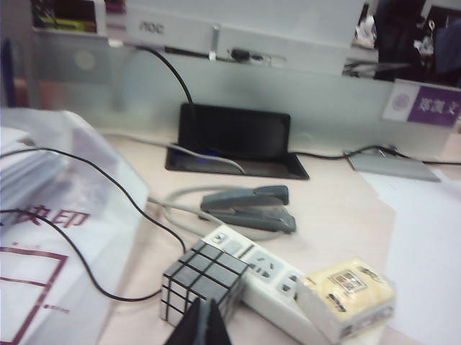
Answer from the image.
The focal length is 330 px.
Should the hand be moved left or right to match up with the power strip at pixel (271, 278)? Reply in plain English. In this image, the power strip at pixel (271, 278) sits on the gripper's right.
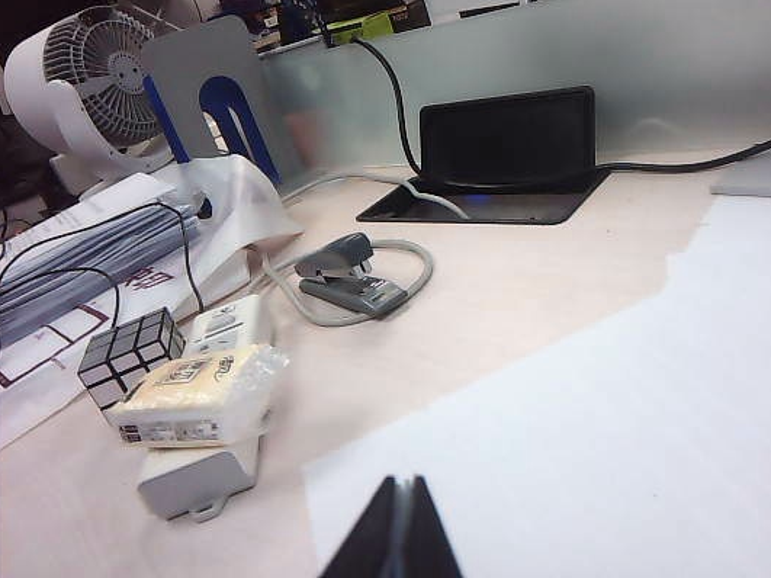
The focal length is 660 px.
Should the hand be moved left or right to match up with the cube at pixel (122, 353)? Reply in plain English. In this image, the cube at pixel (122, 353) sits on the gripper's left.
